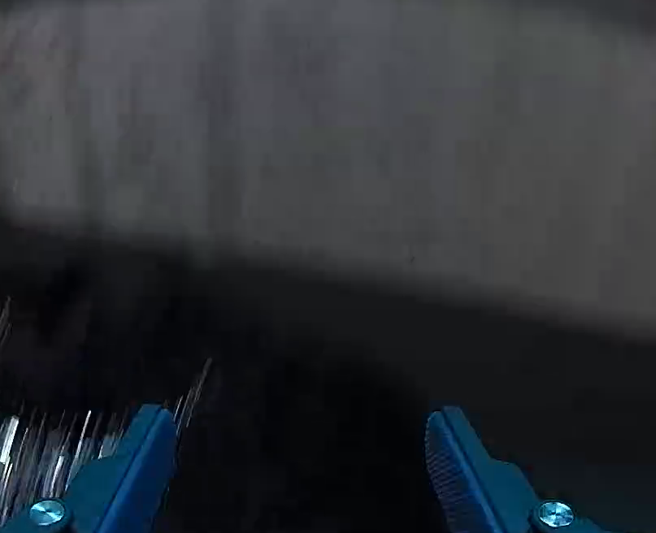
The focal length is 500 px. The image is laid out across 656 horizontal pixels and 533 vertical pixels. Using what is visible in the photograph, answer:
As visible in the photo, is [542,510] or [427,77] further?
[427,77]

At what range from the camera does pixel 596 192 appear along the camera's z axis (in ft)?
1.235

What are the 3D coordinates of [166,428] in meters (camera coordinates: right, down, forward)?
(-0.037, 0.038, 0.108)

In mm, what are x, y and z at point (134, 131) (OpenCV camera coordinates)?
(-200, -142, 480)

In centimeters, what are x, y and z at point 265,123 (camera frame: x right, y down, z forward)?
(-5.6, -13.1, 44.1)

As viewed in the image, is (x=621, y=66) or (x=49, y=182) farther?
(x=49, y=182)

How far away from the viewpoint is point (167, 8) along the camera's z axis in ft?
1.332

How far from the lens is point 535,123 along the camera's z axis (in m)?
0.370

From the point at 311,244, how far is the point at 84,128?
0.286 metres

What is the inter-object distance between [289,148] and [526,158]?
209mm

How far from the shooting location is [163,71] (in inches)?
17.35

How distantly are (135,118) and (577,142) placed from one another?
41.9cm

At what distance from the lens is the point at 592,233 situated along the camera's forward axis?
0.392 m

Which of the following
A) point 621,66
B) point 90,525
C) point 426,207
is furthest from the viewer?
point 426,207

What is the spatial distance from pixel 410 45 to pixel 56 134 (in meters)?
0.407

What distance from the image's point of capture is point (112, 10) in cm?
41.8

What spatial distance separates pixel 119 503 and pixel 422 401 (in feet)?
0.734

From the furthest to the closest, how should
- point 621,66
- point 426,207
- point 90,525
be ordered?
point 426,207
point 621,66
point 90,525

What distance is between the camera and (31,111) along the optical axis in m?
0.504

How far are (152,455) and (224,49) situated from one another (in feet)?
1.312

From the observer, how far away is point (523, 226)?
1.348 feet

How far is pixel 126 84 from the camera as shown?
1.497ft
